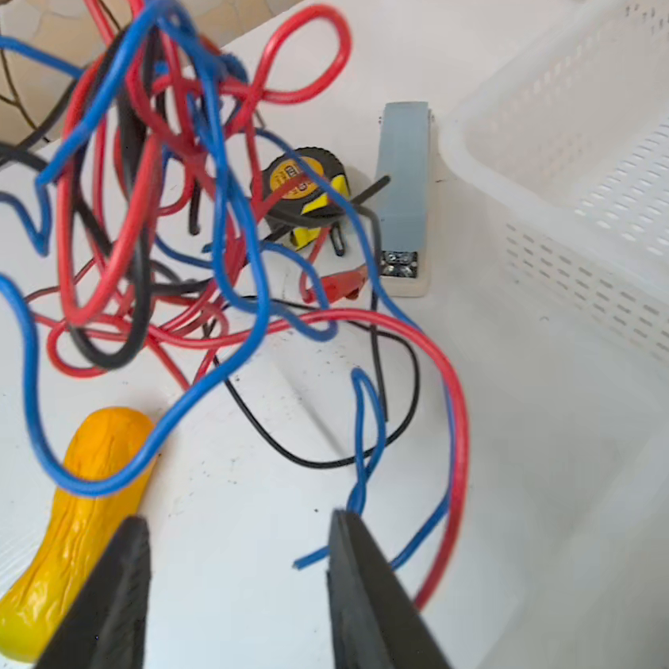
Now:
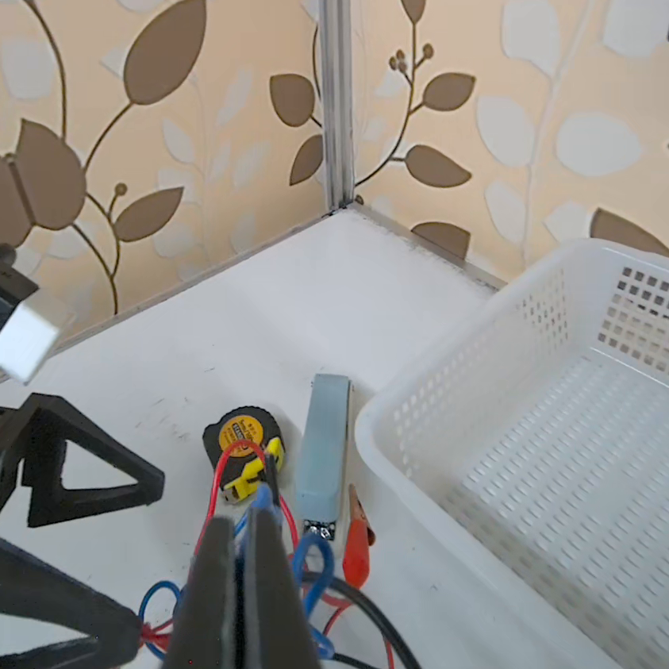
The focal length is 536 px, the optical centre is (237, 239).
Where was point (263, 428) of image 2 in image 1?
[324, 166]
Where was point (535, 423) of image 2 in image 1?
[668, 140]
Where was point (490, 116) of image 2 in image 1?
out of view
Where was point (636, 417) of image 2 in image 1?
out of view
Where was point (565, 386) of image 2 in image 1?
out of view
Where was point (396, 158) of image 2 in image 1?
out of view
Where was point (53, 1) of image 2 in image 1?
out of view
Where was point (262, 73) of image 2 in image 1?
out of view
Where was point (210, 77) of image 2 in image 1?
out of view
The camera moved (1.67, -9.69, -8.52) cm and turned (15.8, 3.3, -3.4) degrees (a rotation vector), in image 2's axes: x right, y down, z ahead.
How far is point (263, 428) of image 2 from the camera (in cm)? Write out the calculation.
Same point in image 1: (324, 166)
Lens distortion: small, but non-square pixels can throw off triangulation
Depth by eye ~ 48.6 cm
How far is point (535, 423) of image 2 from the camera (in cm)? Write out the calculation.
Same point in image 1: (668, 140)
Lens distortion: small, but non-square pixels can throw off triangulation
Depth by eye ~ 49.0 cm
